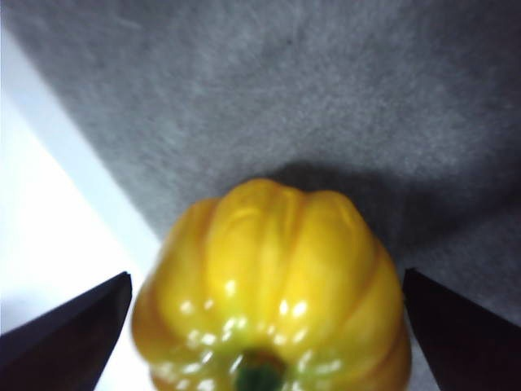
Robot, how far are your fingertips from the pumpkin? Tell me briefly. Answer: Measured at the fingertips, my distance to the pumpkin is 3.9 cm.
